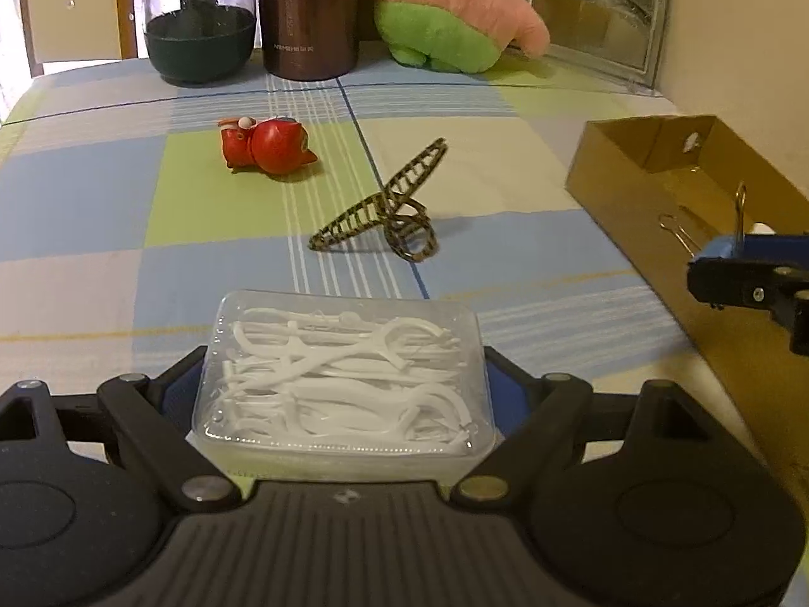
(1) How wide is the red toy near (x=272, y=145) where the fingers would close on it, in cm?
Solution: 4.0
